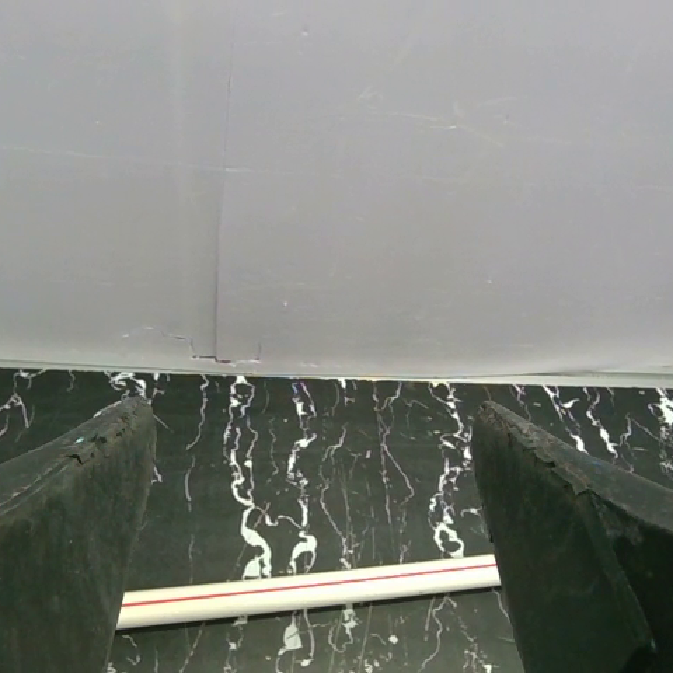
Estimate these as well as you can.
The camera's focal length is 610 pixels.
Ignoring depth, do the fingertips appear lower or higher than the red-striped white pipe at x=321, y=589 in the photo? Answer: higher
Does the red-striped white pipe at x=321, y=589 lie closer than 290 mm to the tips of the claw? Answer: no
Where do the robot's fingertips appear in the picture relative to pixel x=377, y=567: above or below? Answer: above
